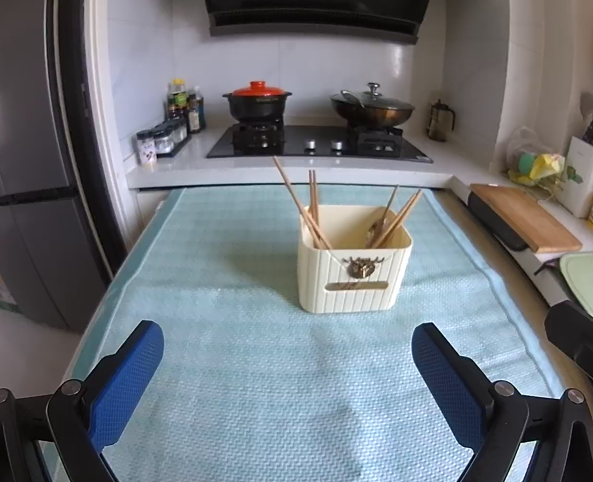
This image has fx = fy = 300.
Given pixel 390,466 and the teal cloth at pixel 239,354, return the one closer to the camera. Pixel 390,466
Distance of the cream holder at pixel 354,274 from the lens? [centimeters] 41.5 centimeters
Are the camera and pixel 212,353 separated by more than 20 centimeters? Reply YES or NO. YES
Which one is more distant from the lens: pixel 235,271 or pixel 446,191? Pixel 446,191
